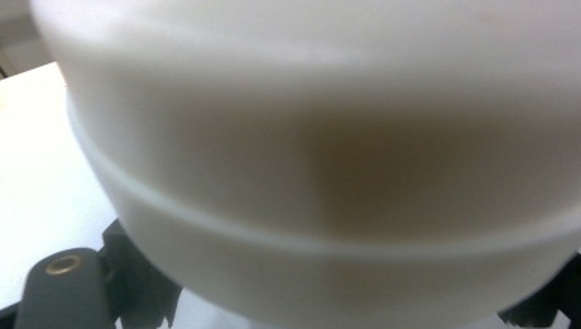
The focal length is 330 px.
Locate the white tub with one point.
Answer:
[334, 172]

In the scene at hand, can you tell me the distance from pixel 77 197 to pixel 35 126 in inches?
3.15

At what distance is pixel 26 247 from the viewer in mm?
142

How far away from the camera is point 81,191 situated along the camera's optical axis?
166mm

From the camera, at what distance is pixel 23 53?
43.37 inches

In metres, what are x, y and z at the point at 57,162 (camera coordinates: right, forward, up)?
(-0.130, 0.181, 0.001)

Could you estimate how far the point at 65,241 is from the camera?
0.144 metres

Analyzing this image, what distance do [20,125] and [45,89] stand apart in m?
0.095

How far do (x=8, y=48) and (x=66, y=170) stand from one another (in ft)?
4.132

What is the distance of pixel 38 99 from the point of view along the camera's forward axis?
227 mm

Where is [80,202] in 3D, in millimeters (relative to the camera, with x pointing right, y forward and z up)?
(-104, 161, -19)

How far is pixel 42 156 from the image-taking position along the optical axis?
0.184 metres

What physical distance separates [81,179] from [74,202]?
0.016 metres

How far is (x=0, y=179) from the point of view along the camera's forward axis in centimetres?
17.2

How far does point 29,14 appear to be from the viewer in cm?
106.6
